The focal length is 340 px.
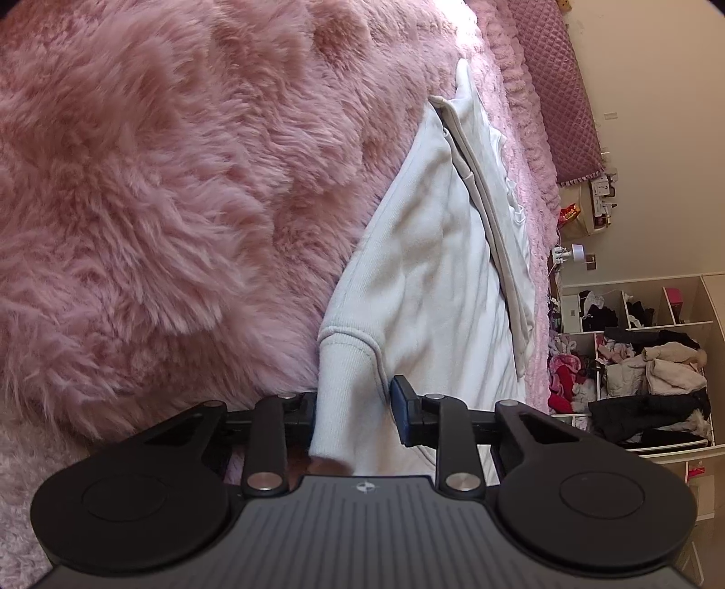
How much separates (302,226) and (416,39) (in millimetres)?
242

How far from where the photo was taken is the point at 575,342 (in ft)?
8.110

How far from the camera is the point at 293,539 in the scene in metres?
0.044

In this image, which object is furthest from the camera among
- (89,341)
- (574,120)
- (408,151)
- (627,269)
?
(627,269)

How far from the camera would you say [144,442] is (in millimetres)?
64

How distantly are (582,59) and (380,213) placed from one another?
245.0cm

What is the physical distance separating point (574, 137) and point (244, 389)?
230.3cm

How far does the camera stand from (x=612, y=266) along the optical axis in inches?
93.98

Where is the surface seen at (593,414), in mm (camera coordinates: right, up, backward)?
(1570, -761, -1838)

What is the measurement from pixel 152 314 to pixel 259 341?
3.7 centimetres

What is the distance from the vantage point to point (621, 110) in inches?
59.86

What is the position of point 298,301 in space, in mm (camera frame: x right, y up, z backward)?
(-22, 1, -113)

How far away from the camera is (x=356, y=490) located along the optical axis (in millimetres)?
57

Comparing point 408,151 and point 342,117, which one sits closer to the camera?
point 342,117

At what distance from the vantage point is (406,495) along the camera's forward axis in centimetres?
5.6

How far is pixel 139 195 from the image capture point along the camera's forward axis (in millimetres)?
63

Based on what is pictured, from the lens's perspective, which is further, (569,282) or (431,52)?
(569,282)

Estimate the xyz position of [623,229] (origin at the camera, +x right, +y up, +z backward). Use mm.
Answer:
(2100, 595, -2108)

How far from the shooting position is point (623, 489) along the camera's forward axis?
4.6 centimetres

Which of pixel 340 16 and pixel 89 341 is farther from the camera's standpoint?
pixel 340 16

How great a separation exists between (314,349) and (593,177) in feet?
7.993

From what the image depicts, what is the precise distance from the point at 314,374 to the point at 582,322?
311.3 cm

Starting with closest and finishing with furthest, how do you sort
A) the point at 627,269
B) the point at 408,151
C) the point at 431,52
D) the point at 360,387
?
the point at 360,387
the point at 408,151
the point at 431,52
the point at 627,269
